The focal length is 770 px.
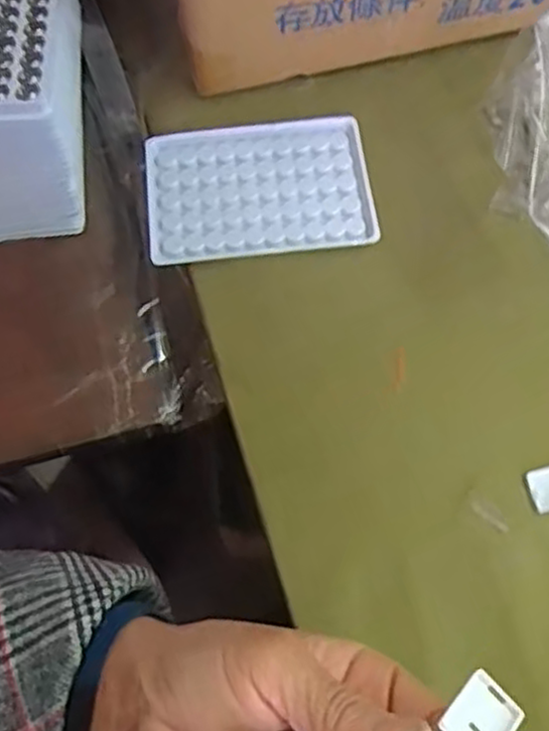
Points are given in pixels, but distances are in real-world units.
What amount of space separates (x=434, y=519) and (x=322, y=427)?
7.2cm

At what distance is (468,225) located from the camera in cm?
44.5

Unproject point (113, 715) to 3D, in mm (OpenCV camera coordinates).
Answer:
(-60, 129, 282)

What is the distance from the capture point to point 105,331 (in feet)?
1.537

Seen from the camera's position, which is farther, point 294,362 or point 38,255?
point 38,255

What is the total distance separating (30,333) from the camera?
0.468 m

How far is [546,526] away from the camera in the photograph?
1.219 ft

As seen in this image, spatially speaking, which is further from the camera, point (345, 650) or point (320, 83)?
point (320, 83)

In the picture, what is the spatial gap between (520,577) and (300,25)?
12.90 inches

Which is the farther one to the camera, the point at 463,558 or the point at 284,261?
the point at 284,261

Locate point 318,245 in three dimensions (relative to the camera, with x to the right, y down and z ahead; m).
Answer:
(0.025, -0.068, 0.437)

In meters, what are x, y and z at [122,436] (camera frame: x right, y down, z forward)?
(-0.089, 0.041, 0.446)

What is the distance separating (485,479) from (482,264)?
123 millimetres

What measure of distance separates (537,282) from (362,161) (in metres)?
0.126

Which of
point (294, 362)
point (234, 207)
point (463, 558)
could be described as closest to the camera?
point (463, 558)

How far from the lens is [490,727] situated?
24.2 cm

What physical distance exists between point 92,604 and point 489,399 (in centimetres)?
22.1

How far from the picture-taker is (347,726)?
0.238 metres

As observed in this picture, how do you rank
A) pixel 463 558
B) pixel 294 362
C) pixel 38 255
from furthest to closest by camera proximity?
pixel 38 255 → pixel 294 362 → pixel 463 558

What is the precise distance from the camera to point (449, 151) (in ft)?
1.554

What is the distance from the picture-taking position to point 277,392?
404mm

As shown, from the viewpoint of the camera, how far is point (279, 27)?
1.474ft

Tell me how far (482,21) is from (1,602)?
0.433 meters
